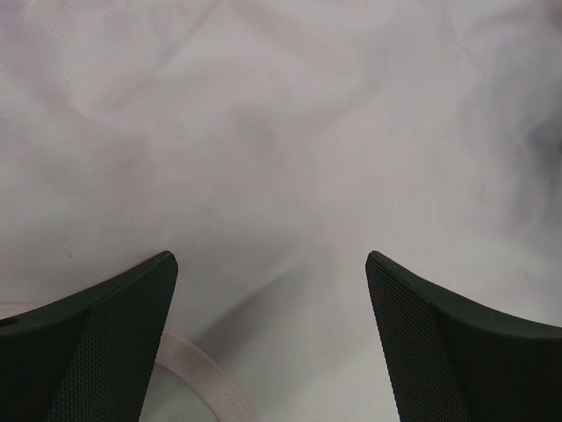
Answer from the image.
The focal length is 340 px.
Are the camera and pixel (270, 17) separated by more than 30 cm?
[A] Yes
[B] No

B

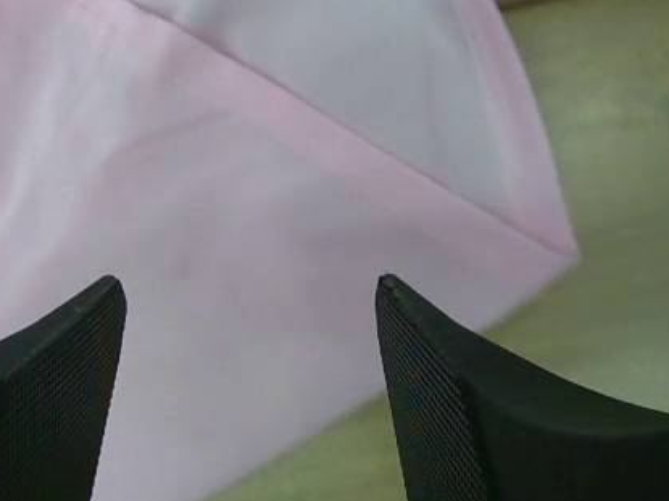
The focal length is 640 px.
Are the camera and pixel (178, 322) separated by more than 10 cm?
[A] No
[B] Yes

B

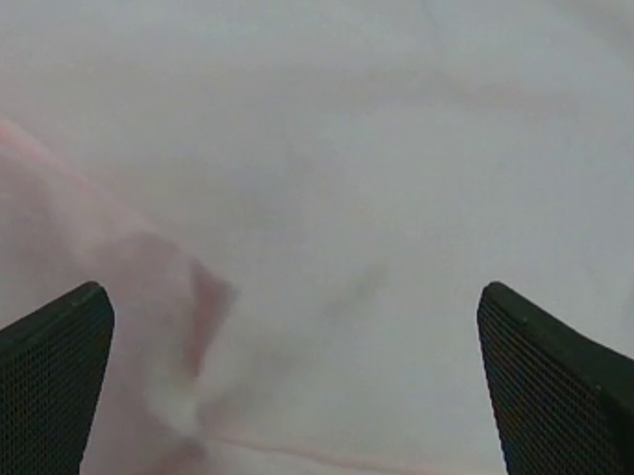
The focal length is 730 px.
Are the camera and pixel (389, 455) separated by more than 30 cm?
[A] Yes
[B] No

B

